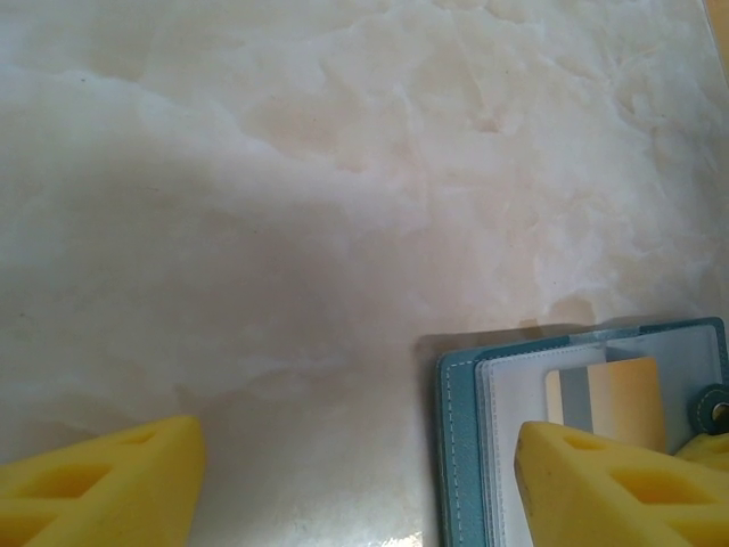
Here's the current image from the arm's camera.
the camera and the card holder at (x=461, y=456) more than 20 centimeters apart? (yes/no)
No
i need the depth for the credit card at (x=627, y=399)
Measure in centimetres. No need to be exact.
15 centimeters
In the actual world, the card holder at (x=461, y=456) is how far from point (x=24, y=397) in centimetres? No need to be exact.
11 centimeters
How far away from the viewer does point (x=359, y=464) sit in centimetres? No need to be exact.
12 centimeters
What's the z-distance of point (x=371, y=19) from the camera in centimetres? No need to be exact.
13 centimeters
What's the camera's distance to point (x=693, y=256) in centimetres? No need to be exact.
20 centimeters
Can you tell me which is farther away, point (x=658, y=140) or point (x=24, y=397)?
Point (x=658, y=140)
